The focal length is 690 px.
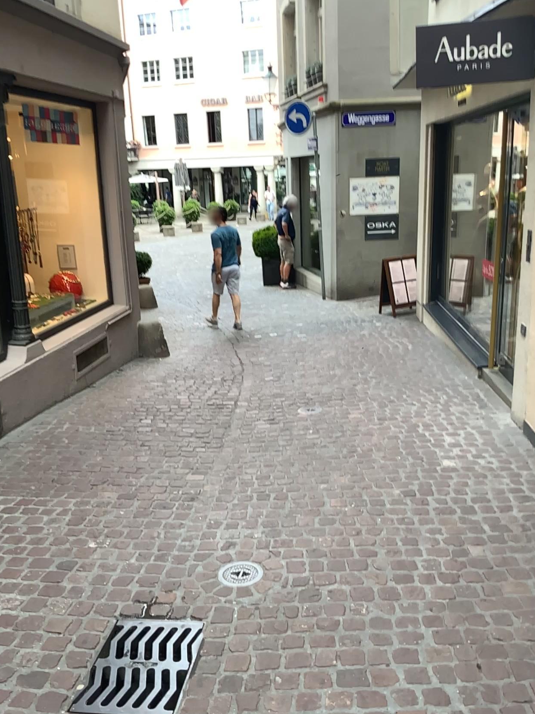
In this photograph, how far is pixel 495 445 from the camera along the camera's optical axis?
4.33 m

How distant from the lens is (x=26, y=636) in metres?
2.63

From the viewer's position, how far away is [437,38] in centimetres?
434

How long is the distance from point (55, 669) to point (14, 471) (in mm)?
1949

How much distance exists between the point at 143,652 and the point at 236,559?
721mm

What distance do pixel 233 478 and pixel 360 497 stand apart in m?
0.79

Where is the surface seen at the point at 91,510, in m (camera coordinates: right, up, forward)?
(-0.94, -0.82, 3.68)

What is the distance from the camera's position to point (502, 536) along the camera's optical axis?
320 cm

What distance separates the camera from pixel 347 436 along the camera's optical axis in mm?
4687

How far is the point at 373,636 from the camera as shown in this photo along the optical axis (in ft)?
8.32

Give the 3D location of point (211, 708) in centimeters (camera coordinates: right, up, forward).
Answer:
(-19, -116, 226)

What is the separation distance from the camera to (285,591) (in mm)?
2882

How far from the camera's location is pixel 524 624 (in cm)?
254

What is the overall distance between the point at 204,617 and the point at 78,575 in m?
0.67

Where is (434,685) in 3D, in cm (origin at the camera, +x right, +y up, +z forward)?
(55, -109, 226)

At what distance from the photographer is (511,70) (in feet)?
14.0
